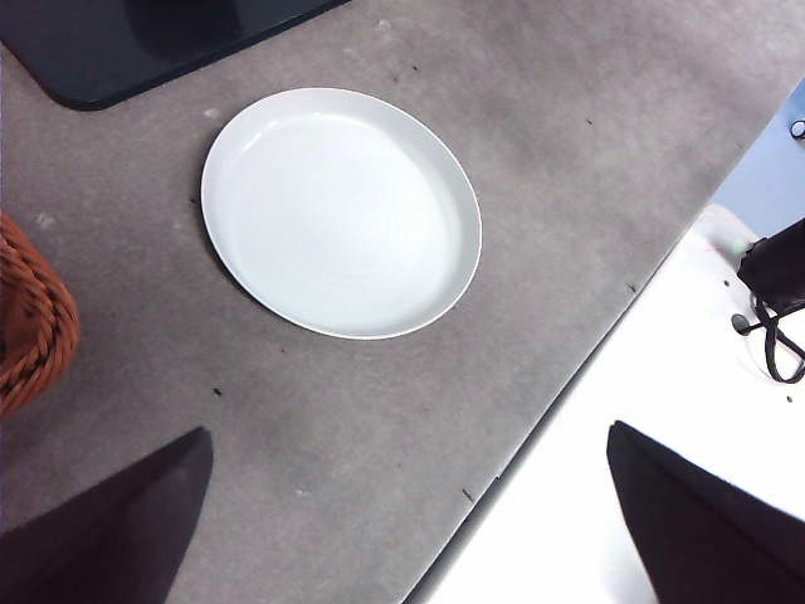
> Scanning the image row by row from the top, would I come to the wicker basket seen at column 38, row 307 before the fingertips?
Yes
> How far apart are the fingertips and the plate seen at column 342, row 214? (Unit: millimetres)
283
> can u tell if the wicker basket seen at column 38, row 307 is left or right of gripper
left
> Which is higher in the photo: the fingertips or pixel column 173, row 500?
The fingertips
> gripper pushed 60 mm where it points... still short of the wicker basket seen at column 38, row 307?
Yes
